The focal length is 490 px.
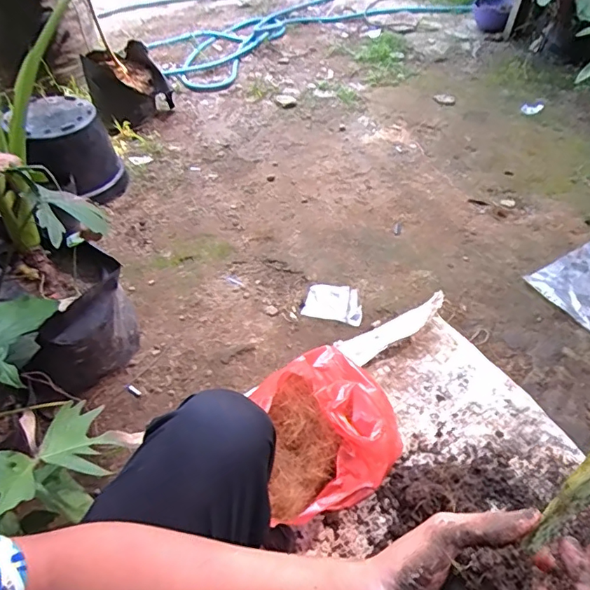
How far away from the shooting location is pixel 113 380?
3.377 feet

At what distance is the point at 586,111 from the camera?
5.884ft

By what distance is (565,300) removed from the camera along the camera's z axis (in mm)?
1171

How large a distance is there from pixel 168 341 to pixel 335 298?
1.319 feet

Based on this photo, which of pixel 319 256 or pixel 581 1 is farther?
pixel 581 1

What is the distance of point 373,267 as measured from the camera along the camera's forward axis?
1.258 meters

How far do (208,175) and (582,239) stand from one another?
1.093m

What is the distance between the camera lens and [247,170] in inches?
61.95

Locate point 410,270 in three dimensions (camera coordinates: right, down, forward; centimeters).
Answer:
(29.5, -6.2, 125.3)

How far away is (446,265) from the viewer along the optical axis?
1.268 meters

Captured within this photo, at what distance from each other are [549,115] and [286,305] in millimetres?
1290

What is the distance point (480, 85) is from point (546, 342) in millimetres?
1250

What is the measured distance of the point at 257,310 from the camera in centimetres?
118.6

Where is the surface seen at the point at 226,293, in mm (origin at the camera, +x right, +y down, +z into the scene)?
(-168, -3, 1205)

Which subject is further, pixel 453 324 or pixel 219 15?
pixel 219 15

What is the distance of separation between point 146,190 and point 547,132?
1.354 meters

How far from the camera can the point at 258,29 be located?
212.3cm

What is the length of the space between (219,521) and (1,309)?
0.509 m

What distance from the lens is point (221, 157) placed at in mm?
1613

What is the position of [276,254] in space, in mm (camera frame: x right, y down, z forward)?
(-49, -107, 1300)

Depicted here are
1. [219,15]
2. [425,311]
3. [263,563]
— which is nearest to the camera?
[263,563]

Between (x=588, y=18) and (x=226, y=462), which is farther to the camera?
(x=588, y=18)

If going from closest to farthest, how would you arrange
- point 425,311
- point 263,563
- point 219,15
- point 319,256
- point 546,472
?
point 263,563
point 546,472
point 425,311
point 319,256
point 219,15
